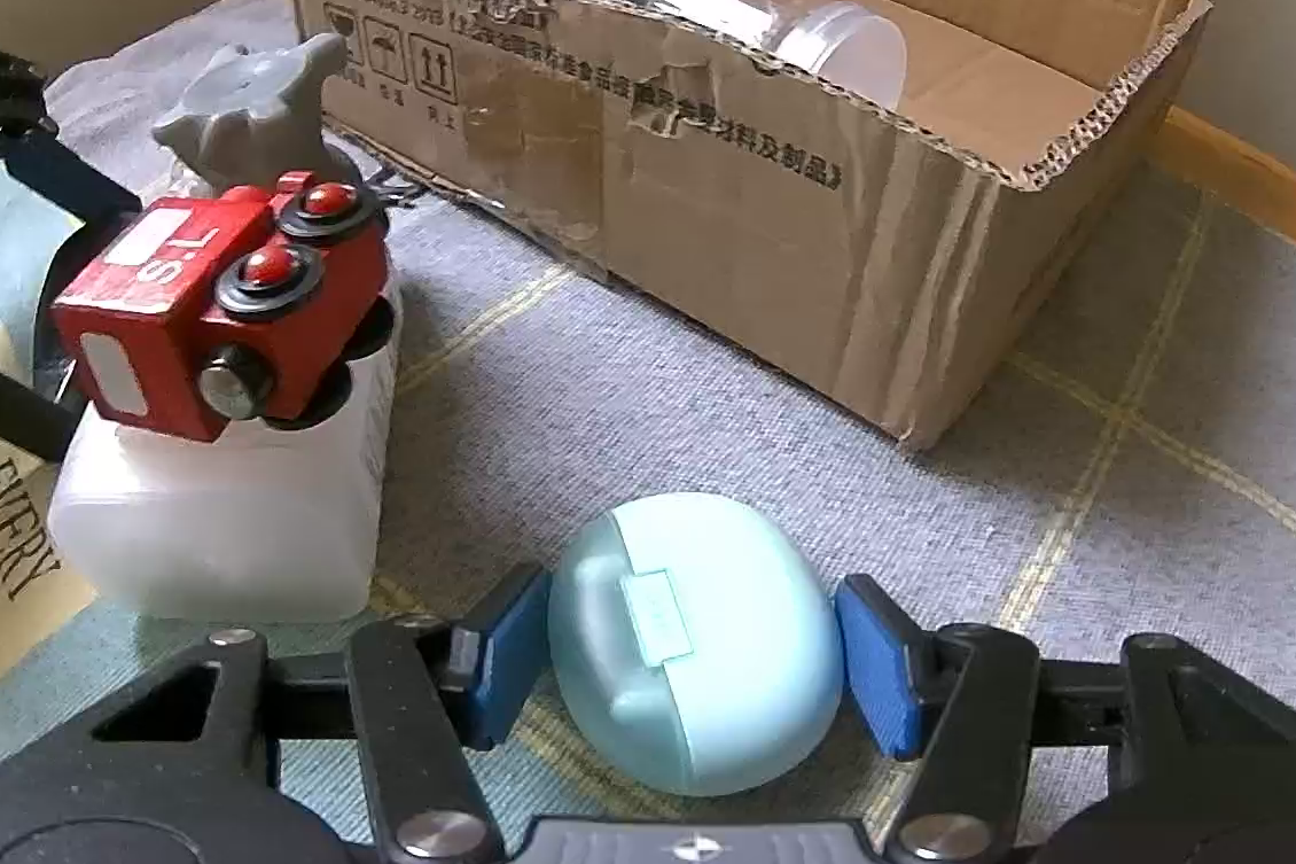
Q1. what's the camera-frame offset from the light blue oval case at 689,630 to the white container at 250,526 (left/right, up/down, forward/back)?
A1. 0.076 meters to the left, 0.013 meters up, 0.007 meters forward

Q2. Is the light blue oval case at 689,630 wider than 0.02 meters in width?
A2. yes

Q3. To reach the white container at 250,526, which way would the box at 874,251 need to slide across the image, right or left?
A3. left

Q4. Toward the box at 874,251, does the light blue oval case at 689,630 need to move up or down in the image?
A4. up

